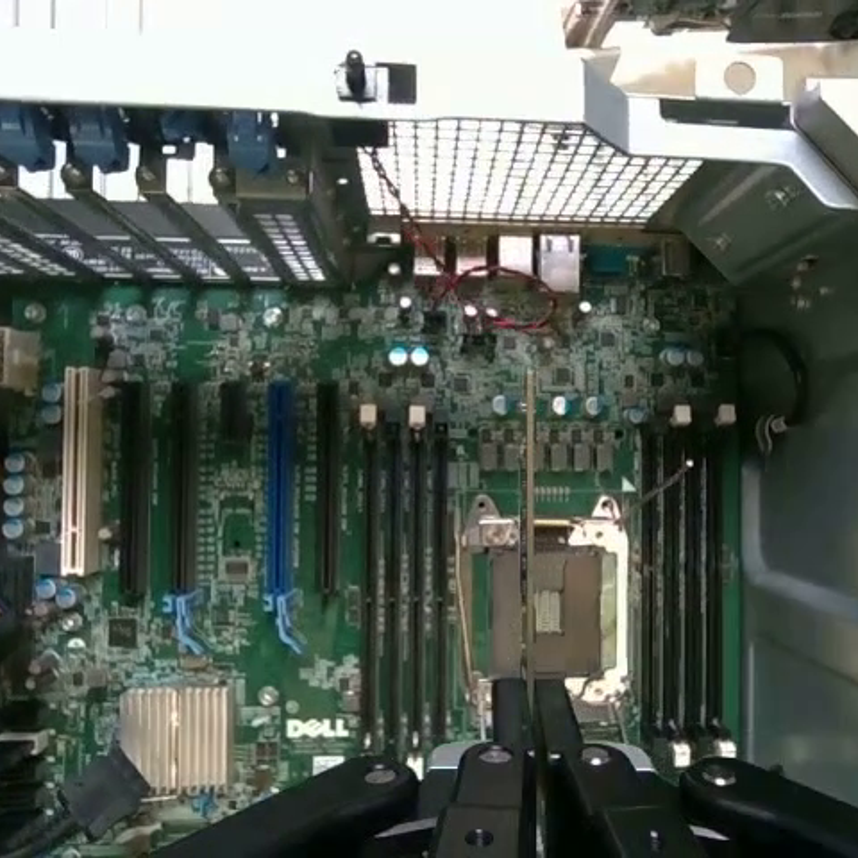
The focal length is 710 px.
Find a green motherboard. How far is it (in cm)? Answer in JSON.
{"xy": [286, 599], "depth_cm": 29.6}
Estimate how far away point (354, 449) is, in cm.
31.2
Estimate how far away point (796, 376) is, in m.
0.276
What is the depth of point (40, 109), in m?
0.185
